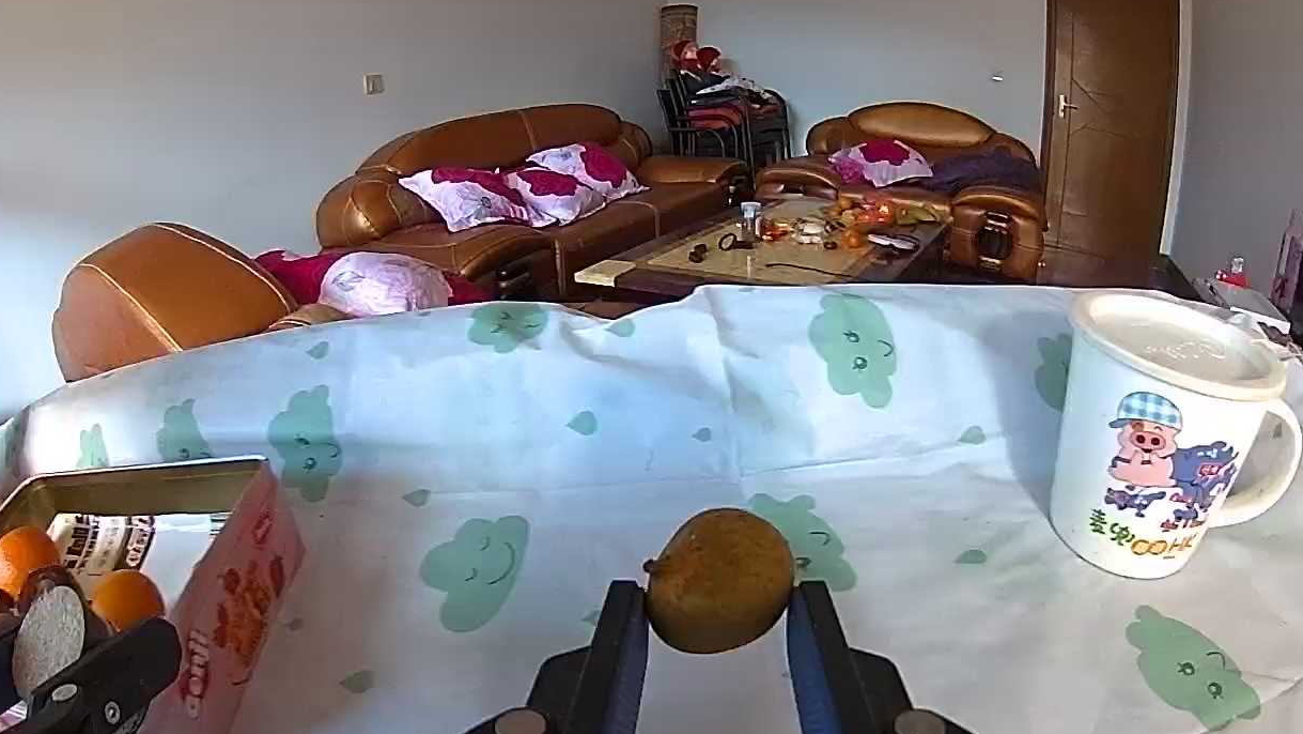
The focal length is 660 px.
Quick check: the brownish-green fruit wider than 15 millimeters?
Answer:
Yes
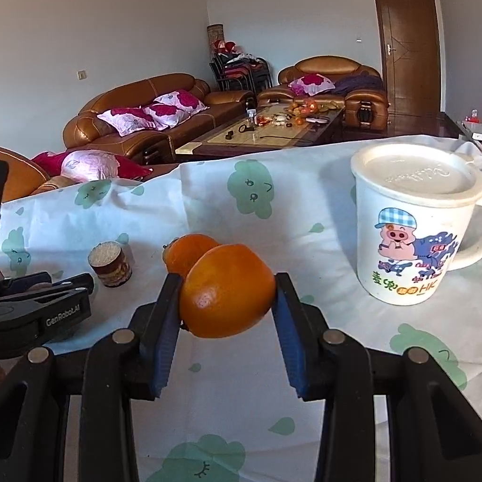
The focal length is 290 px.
Quick check: the small orange at (228, 289) wider than 90 millimeters?
Answer:
No
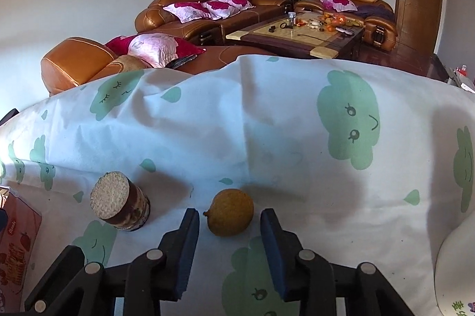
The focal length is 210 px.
Quick check: the small yellow fruit at (230, 212) wider than 11 millimeters?
Answer:
Yes
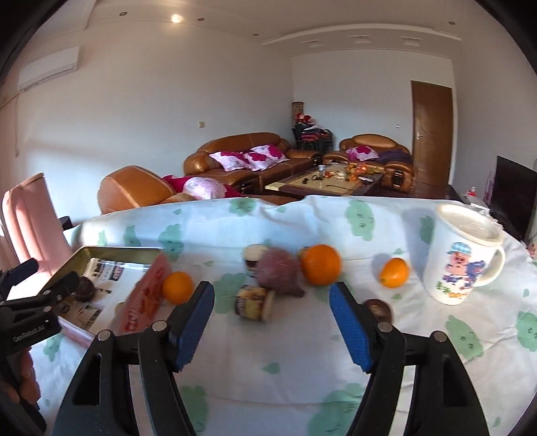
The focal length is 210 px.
Quick check: the purple fruit at (278, 268) wider than 70 millimeters?
Answer:
No
